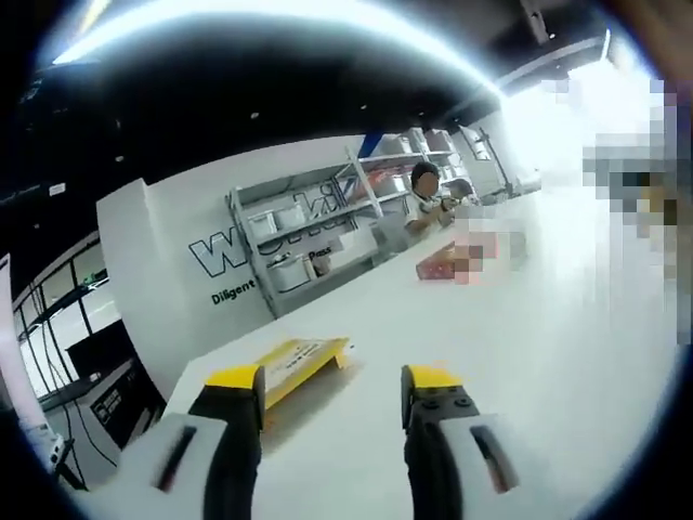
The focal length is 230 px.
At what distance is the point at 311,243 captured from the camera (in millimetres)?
2747

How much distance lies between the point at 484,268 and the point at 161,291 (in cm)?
254.2

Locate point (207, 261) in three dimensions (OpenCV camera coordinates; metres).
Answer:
(-1.424, -0.012, 2.143)

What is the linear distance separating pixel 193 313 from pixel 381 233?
2.19m

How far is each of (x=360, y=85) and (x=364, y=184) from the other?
1367mm

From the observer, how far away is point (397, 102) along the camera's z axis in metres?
2.88

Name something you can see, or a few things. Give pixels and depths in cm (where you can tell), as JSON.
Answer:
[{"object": "white counter", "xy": [541, 358]}, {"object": "yellow pack", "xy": [296, 361], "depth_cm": 36.5}, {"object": "red pack", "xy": [442, 263], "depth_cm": 57.3}]

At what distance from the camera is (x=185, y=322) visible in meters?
1.88

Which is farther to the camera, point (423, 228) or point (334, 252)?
point (334, 252)

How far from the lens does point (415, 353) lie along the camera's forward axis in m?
0.34

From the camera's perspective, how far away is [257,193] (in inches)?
89.24

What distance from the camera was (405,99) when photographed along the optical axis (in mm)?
2835

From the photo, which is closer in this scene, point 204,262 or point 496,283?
point 496,283

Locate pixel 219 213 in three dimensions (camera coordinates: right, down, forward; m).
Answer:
(-1.380, -0.552, 2.292)

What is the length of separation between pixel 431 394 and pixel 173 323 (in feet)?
8.17

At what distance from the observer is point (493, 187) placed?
375.7 cm

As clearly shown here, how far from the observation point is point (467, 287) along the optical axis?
471mm

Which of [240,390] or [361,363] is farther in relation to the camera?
[361,363]
